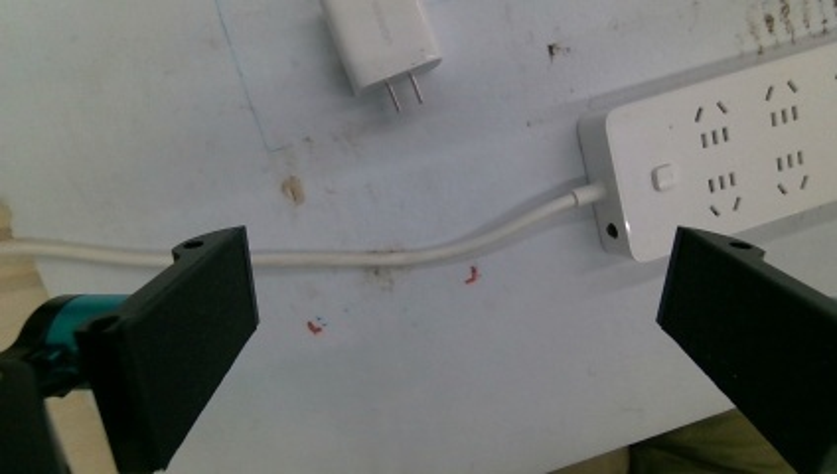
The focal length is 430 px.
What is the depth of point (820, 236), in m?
0.278
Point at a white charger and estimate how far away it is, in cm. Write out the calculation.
Pixel: (381, 32)
Opposite edges: (343, 62), (431, 30)
Apparent span = sqrt((431 - 343)**2 + (62 - 30)**2) = 94 px
True span ~ 4.5 cm
Distance from the camera = focal length * true span / apparent span = 430 * 4.5 / 94 = 20.6 cm
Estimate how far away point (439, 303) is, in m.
0.254
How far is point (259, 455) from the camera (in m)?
0.255
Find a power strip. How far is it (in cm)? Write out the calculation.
Pixel: (709, 155)
Opposite edges: (701, 81), (744, 227)
Apparent span = sqrt((744 - 701)**2 + (227 - 81)**2) = 152 px
True span ~ 8.5 cm
Distance from the camera = focal length * true span / apparent span = 430 * 8.5 / 152 = 24.0 cm
